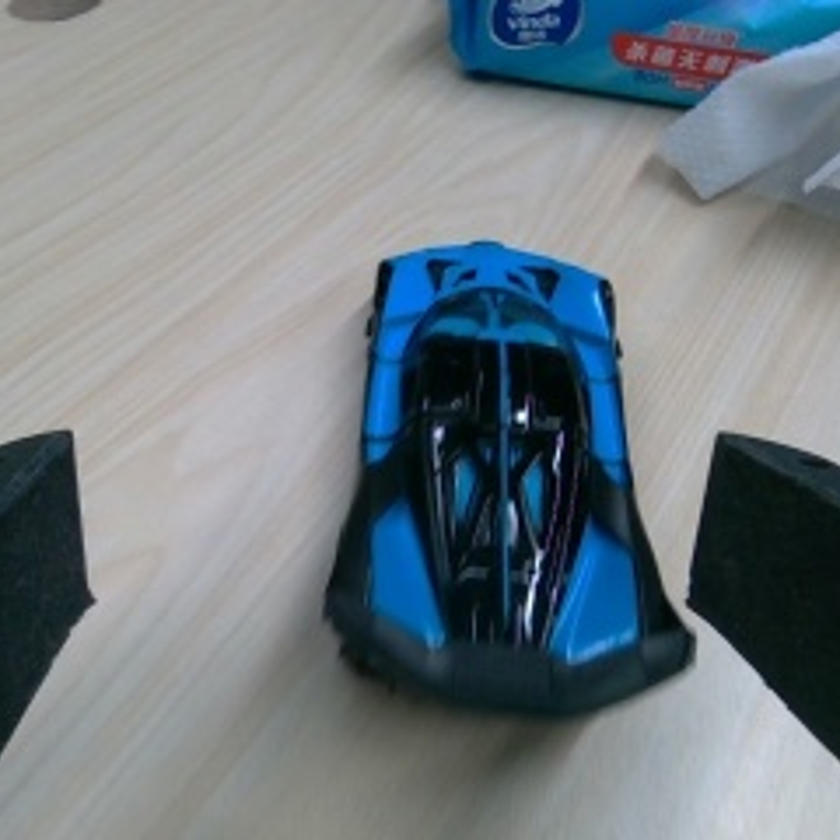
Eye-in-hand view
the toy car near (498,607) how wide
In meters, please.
Approx. 0.064 meters.
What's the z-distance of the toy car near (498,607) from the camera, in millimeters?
Approx. 144 millimeters.
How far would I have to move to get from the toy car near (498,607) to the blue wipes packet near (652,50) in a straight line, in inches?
Approx. 9.8 inches.
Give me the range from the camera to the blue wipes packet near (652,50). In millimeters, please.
Approx. 290 millimeters.
